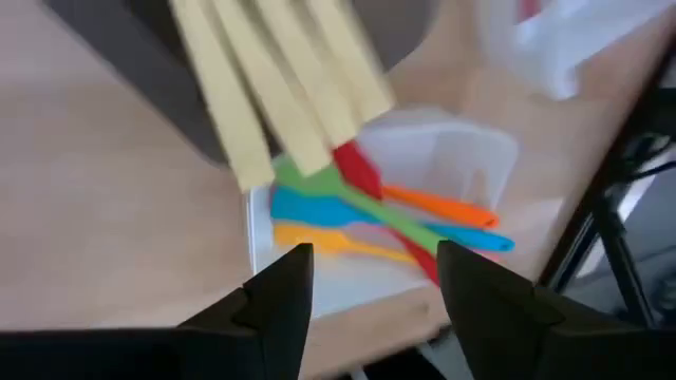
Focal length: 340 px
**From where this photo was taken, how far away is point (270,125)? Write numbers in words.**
Six inches.

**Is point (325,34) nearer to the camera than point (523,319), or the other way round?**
Point (523,319).

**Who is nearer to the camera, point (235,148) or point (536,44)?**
Point (235,148).

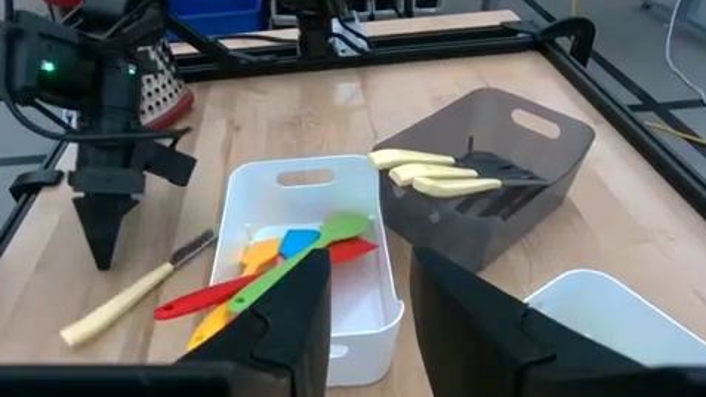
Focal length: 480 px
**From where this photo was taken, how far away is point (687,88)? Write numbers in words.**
Ninety-two inches.

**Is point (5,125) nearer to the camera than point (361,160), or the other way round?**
Point (361,160).

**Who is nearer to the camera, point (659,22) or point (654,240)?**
Point (654,240).

